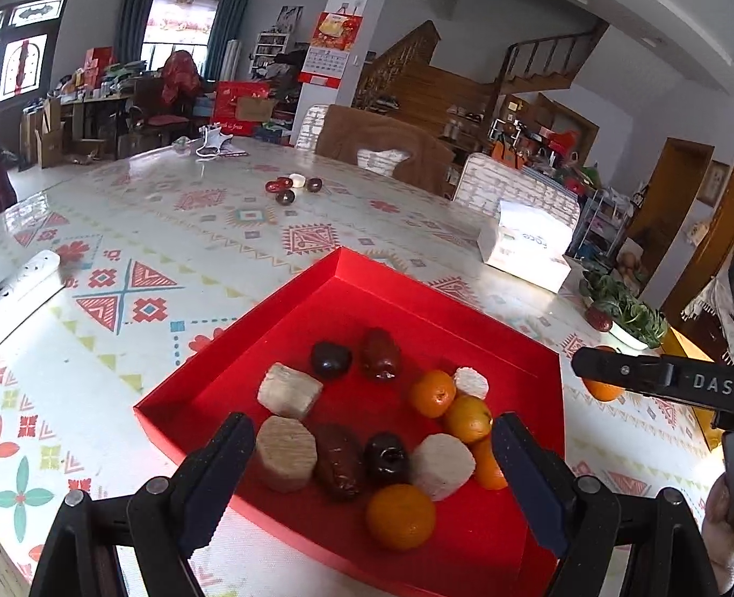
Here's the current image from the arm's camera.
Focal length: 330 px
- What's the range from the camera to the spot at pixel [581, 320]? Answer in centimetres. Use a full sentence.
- The spot at pixel [581, 320] appears at a camera distance of 43.7 centimetres.
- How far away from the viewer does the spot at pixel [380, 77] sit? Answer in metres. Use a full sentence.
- The estimated depth of the spot at pixel [380, 77] from the camera is 3.166 metres.
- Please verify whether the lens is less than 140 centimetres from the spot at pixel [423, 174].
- yep
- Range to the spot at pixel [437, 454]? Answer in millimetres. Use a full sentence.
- Relative to the camera, the spot at pixel [437, 454] sits at a depth of 163 millimetres.
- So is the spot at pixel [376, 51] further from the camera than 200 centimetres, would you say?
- yep
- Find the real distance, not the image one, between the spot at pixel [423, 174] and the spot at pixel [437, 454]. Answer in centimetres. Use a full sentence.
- The distance from the spot at pixel [423, 174] to the spot at pixel [437, 454] is 89.6 centimetres.
